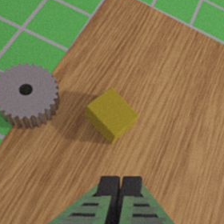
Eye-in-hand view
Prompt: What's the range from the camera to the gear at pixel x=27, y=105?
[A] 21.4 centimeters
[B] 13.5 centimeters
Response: A

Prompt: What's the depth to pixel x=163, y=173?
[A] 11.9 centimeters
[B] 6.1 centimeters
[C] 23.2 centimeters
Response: C

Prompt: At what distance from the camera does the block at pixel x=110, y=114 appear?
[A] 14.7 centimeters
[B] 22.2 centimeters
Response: B

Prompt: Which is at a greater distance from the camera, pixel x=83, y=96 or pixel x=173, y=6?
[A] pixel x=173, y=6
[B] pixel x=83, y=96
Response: A

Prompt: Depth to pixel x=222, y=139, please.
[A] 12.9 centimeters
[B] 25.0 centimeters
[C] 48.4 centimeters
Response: B

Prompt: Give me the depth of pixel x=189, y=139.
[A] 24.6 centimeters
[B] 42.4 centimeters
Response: A

